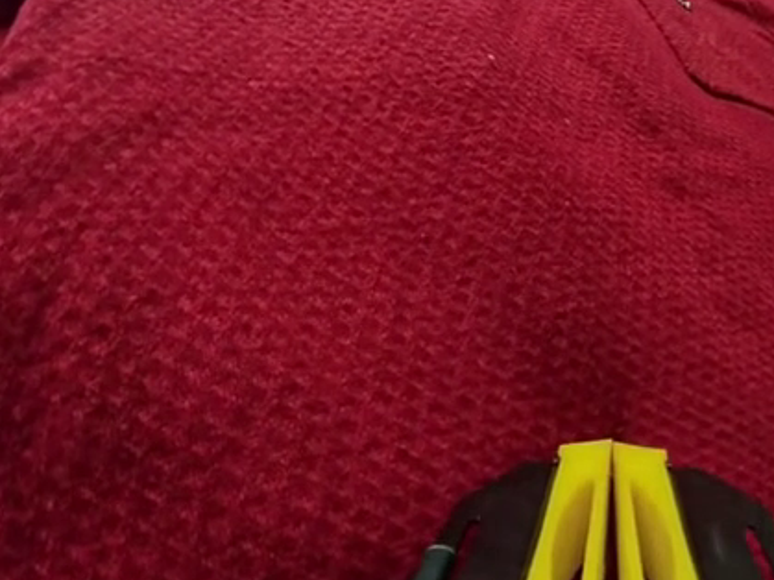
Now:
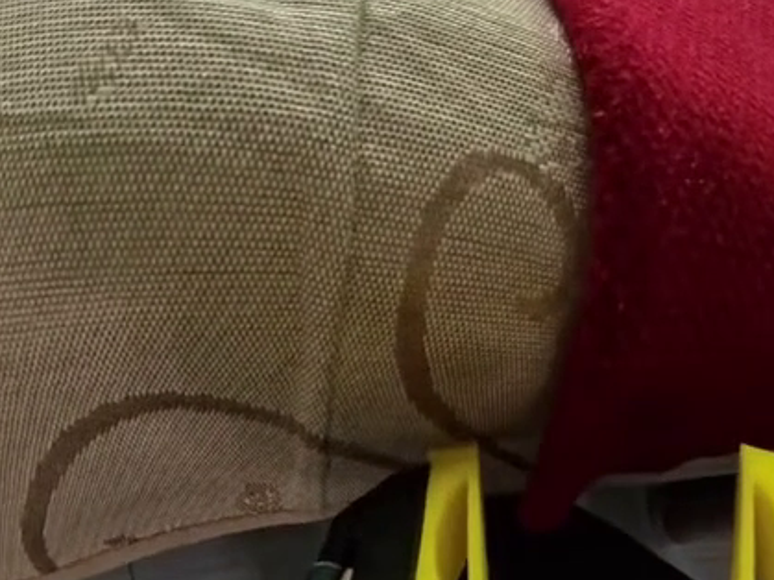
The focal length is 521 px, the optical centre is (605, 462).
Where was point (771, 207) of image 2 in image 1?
out of view
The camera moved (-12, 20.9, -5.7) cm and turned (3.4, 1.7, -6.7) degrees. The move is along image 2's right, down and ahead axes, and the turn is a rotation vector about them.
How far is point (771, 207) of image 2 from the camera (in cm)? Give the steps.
Match in image 1: out of view, so can't triangulate
Depth by eye ≈ 17.2 cm
